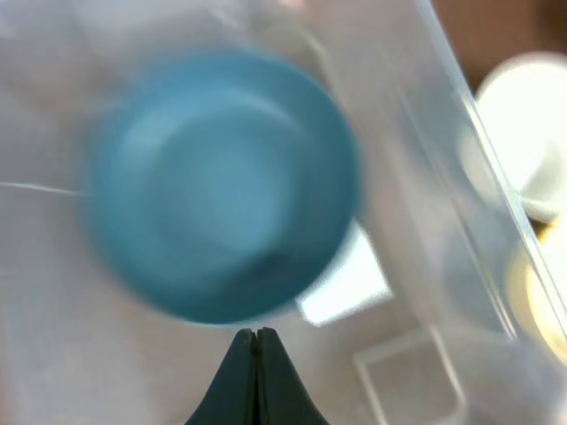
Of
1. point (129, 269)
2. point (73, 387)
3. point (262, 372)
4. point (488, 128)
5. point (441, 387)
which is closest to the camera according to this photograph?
point (262, 372)

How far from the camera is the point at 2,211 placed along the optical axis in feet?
1.05

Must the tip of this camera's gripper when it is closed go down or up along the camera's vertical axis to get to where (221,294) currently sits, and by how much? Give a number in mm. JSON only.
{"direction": "down", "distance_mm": 30}

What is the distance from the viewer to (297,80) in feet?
1.02

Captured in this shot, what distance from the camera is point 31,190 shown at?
324 millimetres

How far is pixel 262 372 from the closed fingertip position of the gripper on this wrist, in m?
0.03

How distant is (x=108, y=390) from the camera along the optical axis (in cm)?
30.5

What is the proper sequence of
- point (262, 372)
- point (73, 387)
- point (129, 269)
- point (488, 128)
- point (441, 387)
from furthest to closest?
point (488, 128) → point (441, 387) → point (73, 387) → point (129, 269) → point (262, 372)

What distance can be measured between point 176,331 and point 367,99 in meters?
0.27

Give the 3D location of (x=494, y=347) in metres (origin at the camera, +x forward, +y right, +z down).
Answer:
(0.336, 0.180, 0.116)

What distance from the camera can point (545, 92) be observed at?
0.34 metres

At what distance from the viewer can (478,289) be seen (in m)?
0.34

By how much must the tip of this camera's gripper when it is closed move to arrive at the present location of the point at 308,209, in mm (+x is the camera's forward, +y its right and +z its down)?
(221, 27, -36)

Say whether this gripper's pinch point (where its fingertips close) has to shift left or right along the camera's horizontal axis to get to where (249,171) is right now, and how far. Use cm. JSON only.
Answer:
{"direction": "left", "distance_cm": 2.3}

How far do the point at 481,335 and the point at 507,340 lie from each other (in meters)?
0.02

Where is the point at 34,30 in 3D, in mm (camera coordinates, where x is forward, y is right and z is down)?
(347, -236, -173)

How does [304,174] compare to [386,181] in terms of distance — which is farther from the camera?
[386,181]

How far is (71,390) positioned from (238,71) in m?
0.29

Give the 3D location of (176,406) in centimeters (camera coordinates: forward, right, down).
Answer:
(30.8, -8.8, 15.9)

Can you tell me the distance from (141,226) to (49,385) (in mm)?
155

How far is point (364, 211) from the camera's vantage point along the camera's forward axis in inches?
13.60

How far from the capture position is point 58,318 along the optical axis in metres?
0.31

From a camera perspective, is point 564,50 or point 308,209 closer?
point 308,209

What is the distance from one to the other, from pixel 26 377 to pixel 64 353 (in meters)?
0.04

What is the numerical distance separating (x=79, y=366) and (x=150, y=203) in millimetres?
148

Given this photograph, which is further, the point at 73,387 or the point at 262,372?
the point at 73,387

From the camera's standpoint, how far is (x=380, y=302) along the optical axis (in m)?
0.33
